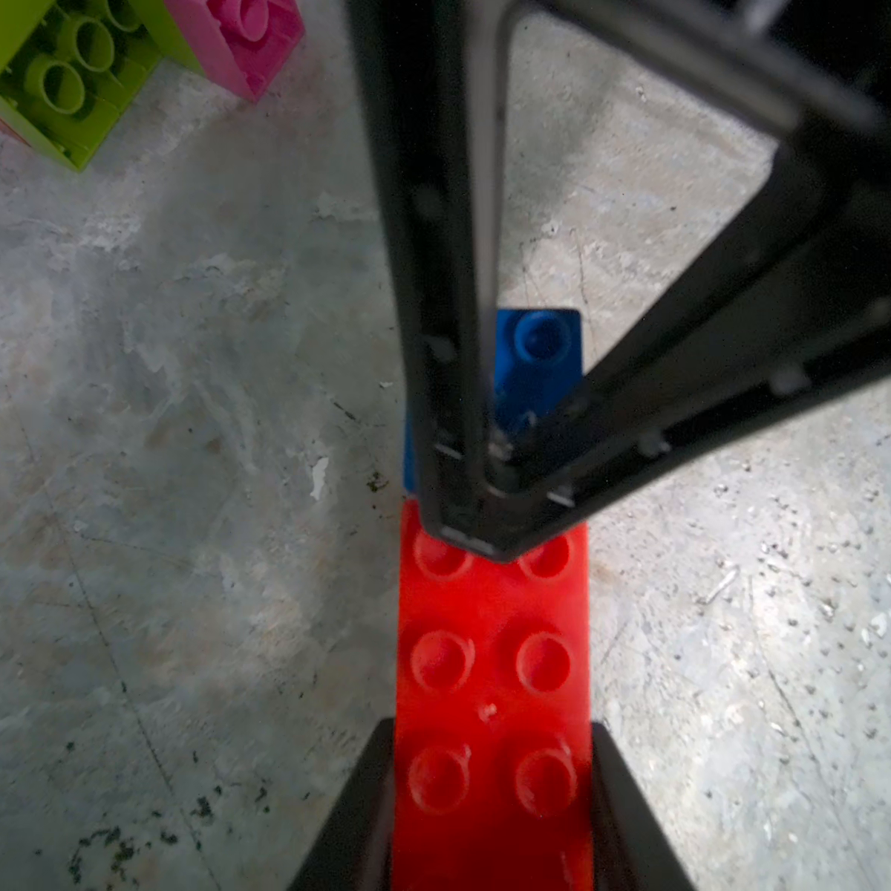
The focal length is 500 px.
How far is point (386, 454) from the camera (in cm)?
14.5
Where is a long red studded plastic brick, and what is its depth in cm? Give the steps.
Location: (492, 673)
Edge pixels: (396, 696), (589, 696)
Span in pixels = 589 - 396 = 193 px
Real span ~ 3.1 cm
Distance = focal length * real span / span in pixels = 500 * 3.1 / 193 = 8.0 cm
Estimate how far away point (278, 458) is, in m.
0.146
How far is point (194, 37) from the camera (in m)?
0.153
